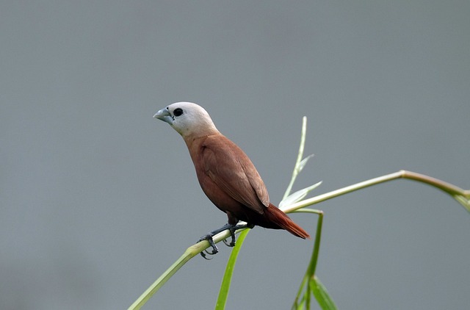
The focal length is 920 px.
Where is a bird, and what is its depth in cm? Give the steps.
Position in the image: (225, 174)
Endpoints: (172, 103), (300, 237)
Span in the image = √((300 − 172)² + (237 − 103)²) = 185 px
True span ≈ 10.0 cm
Distance from the camera = focal length × true span / span in the image = 920 × 10.0 / 185 = 49.7 cm
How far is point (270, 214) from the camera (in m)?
0.491
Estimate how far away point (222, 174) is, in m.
0.493
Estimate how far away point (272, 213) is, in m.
0.490
